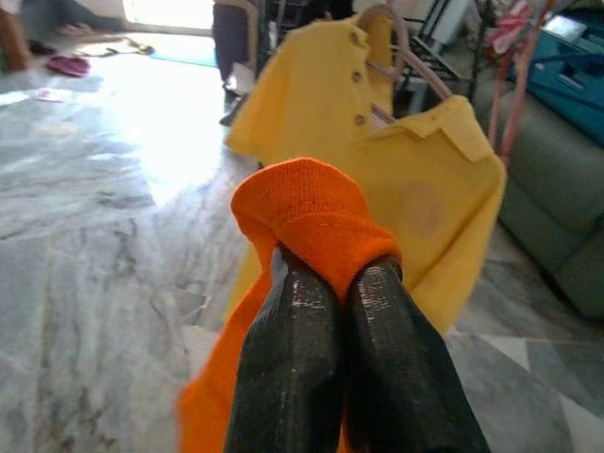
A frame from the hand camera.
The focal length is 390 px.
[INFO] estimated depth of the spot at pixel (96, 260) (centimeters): 107.5
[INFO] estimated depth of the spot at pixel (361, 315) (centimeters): 6.4
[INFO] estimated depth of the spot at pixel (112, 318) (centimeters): 95.3
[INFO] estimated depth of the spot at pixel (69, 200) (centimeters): 123.7
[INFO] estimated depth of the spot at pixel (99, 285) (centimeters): 101.6
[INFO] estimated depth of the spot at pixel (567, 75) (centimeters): 114.2
